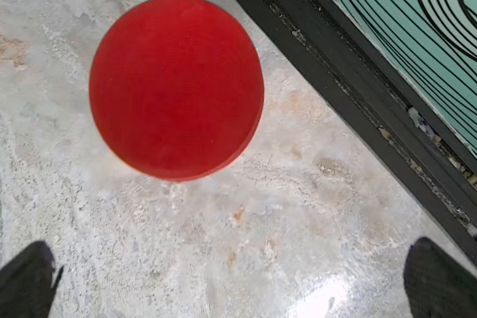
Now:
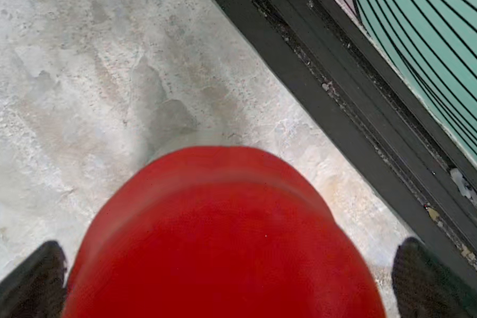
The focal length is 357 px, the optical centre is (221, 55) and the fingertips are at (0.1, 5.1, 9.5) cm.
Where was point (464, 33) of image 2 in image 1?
out of view
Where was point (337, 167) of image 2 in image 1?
[298, 84]
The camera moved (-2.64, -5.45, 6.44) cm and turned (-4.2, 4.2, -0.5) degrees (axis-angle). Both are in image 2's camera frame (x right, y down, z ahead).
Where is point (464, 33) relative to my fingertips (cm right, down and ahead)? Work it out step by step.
Match in image 1: out of view, so can't triangulate
Depth ≈ 18.1 cm
Right of the camera = (x − centre x) × depth ÷ focal length = (464 − 221) × 18.1 ÷ 357 = 12.3 cm
Down from the camera = (y − centre y) × depth ÷ focal length = (33 − 55) × 18.1 ÷ 357 = -1.1 cm
From the fingertips = (right, down, depth) − fingertips = (12.3, -1.1, 18.1) − (0.1, 5.1, 9.5) = (12.2, -6.2, 8.6) cm
Between the fingers? no
